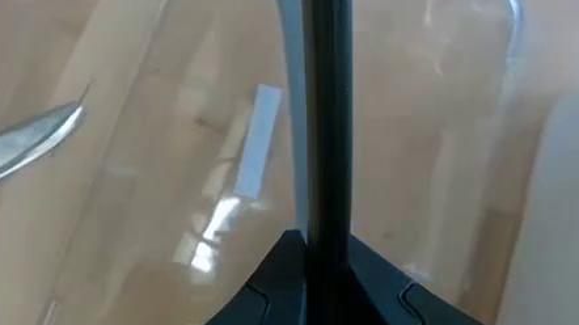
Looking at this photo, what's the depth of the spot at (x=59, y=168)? Approx. 16.0 centimeters
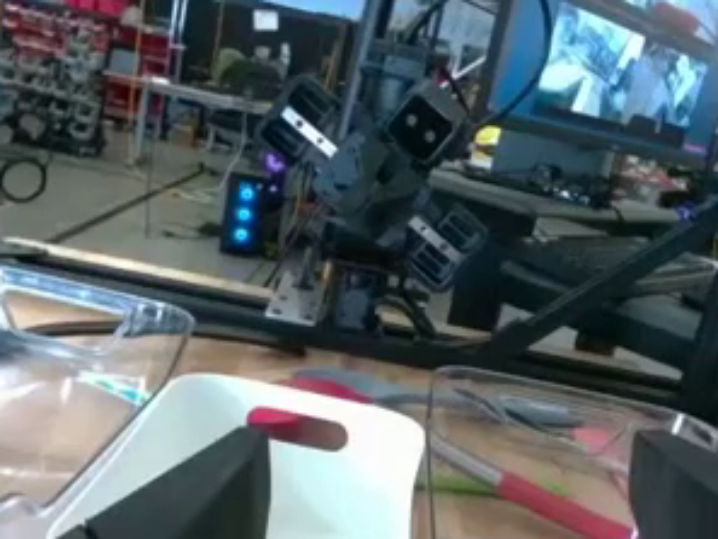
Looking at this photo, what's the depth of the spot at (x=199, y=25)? Approx. 419.3 centimeters
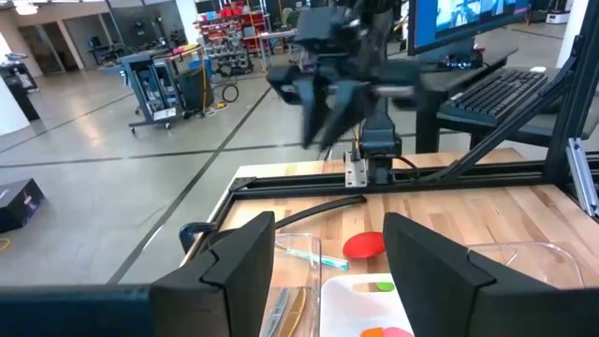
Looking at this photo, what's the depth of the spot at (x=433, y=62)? Approx. 104.2 centimeters
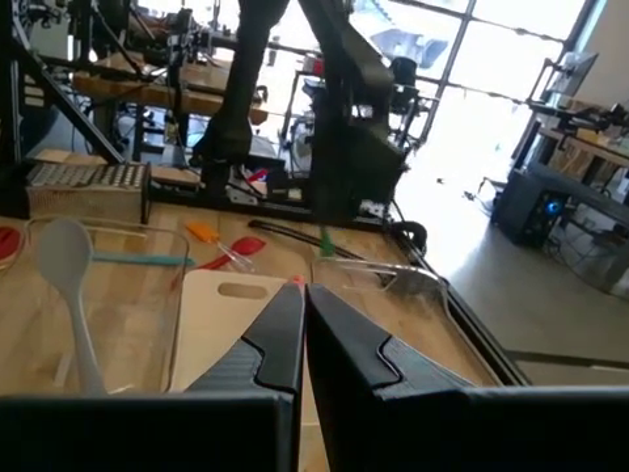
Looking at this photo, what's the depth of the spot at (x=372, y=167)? Approx. 50.7 centimeters
